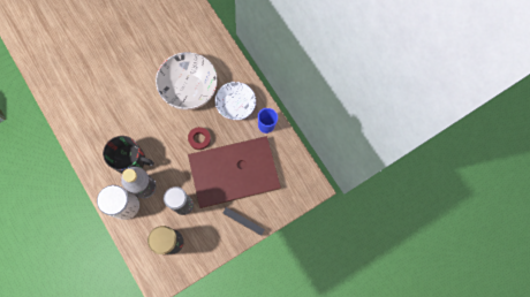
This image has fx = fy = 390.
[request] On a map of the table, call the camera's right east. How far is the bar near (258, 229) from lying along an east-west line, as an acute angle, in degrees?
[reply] About 30 deg
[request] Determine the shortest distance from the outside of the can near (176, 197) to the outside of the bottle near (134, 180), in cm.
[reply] About 5.8 cm
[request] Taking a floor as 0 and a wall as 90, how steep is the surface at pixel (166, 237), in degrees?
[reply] About 1 deg
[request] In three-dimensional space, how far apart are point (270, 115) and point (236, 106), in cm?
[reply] About 9.9 cm
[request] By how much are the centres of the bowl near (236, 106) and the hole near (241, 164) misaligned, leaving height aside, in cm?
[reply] About 17.6 cm
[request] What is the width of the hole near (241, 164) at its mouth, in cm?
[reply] About 2.6 cm
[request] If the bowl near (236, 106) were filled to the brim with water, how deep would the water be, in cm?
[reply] About 3.0 cm
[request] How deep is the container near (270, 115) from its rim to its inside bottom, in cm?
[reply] About 6.1 cm
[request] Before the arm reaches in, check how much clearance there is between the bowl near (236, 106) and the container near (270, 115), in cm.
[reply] About 2.3 cm
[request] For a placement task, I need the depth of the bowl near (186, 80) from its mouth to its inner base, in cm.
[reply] About 5.0 cm
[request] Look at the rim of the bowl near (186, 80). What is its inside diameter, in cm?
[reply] About 15.9 cm
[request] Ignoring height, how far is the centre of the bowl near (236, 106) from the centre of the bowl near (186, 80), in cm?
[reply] About 14.2 cm
